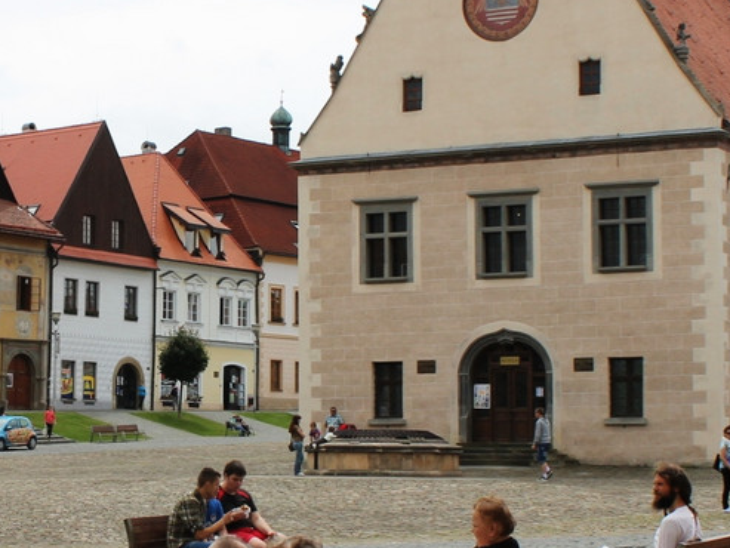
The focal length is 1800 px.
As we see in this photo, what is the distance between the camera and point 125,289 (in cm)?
7752

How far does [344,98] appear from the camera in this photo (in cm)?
4474

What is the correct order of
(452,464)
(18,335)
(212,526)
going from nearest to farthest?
1. (212,526)
2. (452,464)
3. (18,335)

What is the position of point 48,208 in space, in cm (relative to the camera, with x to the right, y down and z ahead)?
(-1338, -278, 7528)

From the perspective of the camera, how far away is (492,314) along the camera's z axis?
42.6m

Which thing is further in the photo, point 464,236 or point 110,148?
point 110,148

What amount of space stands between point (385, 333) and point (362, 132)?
5012 millimetres

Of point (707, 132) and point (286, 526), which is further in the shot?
point (707, 132)

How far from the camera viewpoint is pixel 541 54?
42.5m

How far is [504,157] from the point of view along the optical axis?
4263 centimetres

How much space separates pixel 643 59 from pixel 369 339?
923 cm

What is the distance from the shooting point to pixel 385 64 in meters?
44.2

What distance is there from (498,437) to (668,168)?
24.0 ft

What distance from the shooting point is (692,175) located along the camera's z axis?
4099cm

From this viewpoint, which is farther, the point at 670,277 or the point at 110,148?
the point at 110,148

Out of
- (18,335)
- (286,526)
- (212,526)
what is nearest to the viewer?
(212,526)

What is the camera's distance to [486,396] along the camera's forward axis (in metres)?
42.7

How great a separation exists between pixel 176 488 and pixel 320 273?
39.4 ft

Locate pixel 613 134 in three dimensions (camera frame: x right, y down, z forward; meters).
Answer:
(5.63, -3.20, 41.73)

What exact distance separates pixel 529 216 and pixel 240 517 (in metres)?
27.5

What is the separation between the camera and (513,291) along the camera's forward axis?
42424 mm

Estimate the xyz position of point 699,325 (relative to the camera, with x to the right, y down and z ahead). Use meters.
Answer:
(7.31, 1.11, 40.62)

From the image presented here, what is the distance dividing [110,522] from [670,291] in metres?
17.6
